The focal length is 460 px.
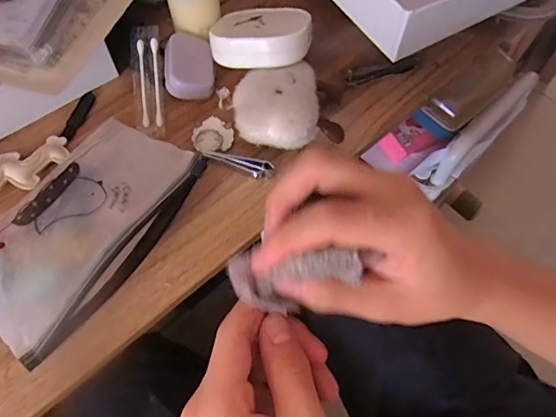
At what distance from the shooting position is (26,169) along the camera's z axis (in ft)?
1.113

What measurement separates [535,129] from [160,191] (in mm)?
1382

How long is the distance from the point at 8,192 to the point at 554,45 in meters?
1.307

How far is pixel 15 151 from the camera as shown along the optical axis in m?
0.356

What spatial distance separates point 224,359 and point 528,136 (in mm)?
1445

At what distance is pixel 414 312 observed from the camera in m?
0.235

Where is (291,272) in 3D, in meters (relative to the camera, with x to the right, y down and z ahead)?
(0.006, 0.030, 0.212)

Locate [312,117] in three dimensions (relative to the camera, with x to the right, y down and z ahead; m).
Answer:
(0.025, -0.067, 0.335)

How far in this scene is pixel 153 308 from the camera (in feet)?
1.007

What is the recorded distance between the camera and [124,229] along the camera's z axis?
30.0 cm

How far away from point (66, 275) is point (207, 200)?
11.0 centimetres

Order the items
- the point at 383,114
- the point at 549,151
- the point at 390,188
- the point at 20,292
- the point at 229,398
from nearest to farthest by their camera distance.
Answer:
the point at 229,398
the point at 390,188
the point at 20,292
the point at 383,114
the point at 549,151

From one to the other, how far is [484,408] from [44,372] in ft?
1.264

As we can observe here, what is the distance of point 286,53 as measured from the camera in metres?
0.349

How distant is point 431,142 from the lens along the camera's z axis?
1.693 ft

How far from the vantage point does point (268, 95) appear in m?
0.337

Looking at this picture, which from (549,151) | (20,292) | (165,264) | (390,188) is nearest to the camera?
(390,188)

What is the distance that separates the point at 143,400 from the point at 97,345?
17.8cm

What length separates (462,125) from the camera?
494mm

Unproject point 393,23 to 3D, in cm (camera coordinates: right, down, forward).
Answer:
(7.9, -12.7, 31.3)

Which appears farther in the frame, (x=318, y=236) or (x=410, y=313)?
(x=410, y=313)

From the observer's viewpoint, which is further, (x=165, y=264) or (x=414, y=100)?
(x=414, y=100)
